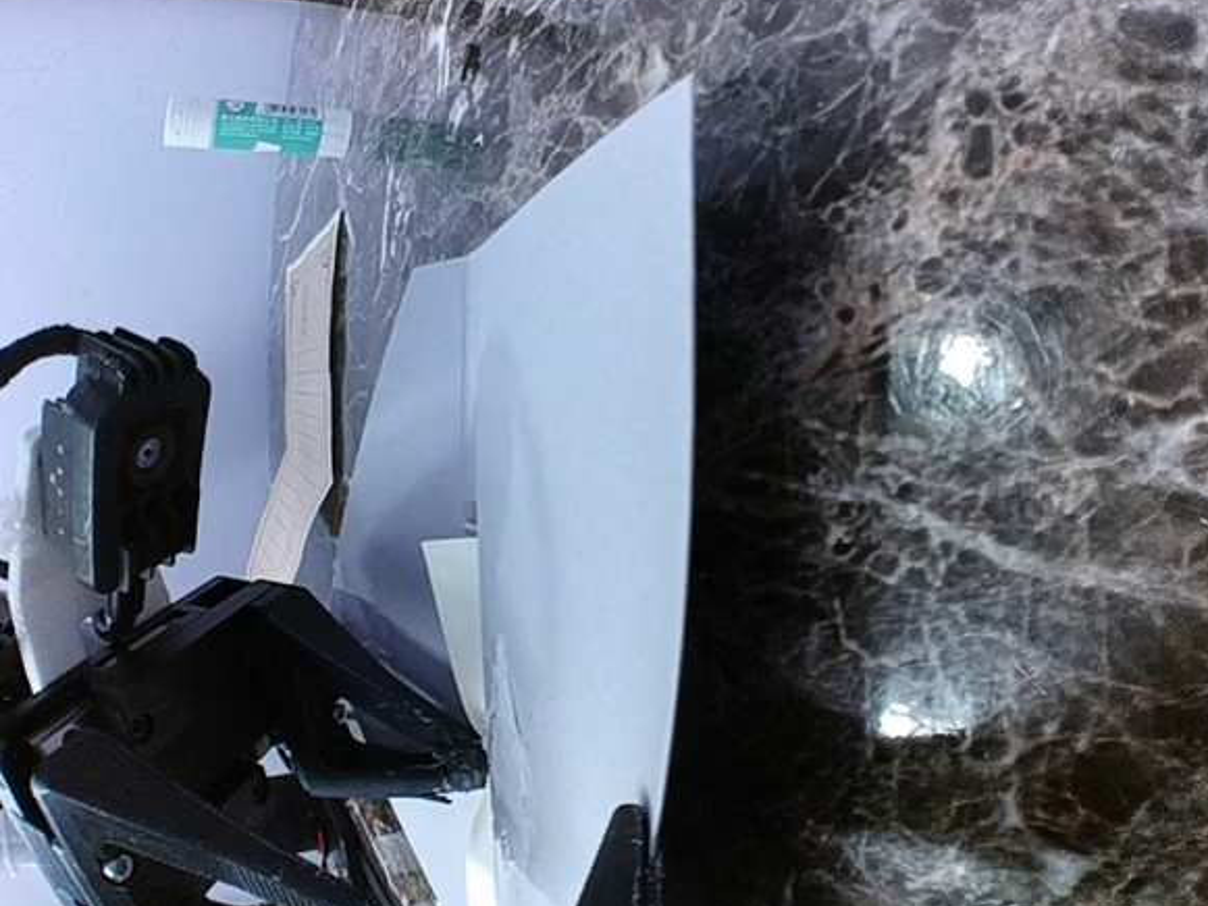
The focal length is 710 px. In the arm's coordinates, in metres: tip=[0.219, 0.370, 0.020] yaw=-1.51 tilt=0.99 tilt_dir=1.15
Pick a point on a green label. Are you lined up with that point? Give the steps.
Green label: at (246, 125)
Spot straight below the gripper: (712, 806)
Error right in the image ≈ -0.244 m
Error up in the image ≈ 0.198 m
Image right, in the arm's axes = (cos(yaw), sin(yaw)) = (cos(-1.51), sin(-1.51)) = (0.061, -0.998)
Image up, in the arm's axes = (-sin(yaw), cos(yaw)) = (0.998, 0.061)
Move = error right × image right + error up × image up = -0.244 × (0.061, -0.998) + 0.198 × (0.998, 0.061) = (0.183, 0.256) m
Goal = tip + move = (0.219, 0.370) + (0.183, 0.256) = (0.402, 0.626) m
Distance to move = √(0.183² + 0.256²) = 0.315 m
Lined up (within 0.02 m)? 0.315 ≥ 0.02, so no
